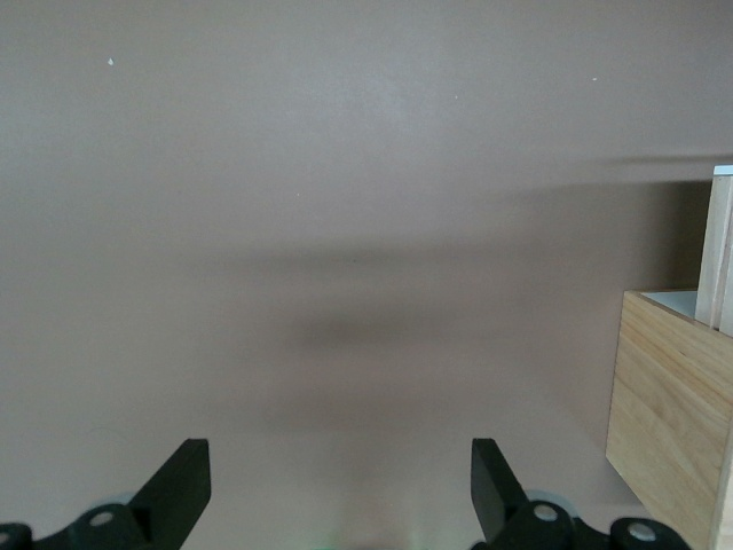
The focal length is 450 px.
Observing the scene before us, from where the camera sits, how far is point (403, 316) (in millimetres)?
594

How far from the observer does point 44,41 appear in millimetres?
503

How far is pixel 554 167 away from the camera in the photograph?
21.30 inches

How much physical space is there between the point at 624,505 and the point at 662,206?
45.8 centimetres

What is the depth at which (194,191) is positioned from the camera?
549 millimetres

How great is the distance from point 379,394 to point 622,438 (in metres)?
0.337

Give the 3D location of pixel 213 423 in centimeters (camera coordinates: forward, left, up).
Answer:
(64.0, 22.7, -20.8)

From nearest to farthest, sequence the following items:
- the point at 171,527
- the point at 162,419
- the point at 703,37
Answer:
the point at 171,527
the point at 703,37
the point at 162,419

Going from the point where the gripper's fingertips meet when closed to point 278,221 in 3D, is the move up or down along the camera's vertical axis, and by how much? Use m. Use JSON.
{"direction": "up", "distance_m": 0.136}

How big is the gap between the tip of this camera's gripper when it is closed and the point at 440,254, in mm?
430

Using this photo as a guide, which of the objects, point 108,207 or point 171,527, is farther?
point 108,207

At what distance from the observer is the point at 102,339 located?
0.605m

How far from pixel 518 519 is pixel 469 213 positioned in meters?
0.483

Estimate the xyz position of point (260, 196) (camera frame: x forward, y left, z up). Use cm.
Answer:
(55.1, 13.6, 10.4)

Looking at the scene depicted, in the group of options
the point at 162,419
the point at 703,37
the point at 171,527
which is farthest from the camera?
the point at 162,419

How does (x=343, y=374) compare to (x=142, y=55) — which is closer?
(x=142, y=55)

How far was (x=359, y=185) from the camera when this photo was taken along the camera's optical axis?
1.793 feet

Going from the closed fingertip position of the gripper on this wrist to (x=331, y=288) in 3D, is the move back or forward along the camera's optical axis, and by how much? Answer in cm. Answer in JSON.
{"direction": "forward", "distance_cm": 41.9}

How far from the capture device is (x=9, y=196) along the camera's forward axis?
0.550 meters

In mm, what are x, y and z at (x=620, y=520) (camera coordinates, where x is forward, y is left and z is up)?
(99, -56, -54)

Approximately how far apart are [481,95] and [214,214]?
355 mm

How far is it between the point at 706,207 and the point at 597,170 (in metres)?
0.151

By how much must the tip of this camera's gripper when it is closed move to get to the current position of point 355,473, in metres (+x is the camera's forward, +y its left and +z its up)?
(0.499, 0.011, -0.228)

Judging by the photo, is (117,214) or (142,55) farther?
(117,214)

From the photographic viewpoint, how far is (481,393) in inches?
24.60

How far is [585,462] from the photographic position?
0.657 m

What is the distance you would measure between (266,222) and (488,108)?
30.3 cm
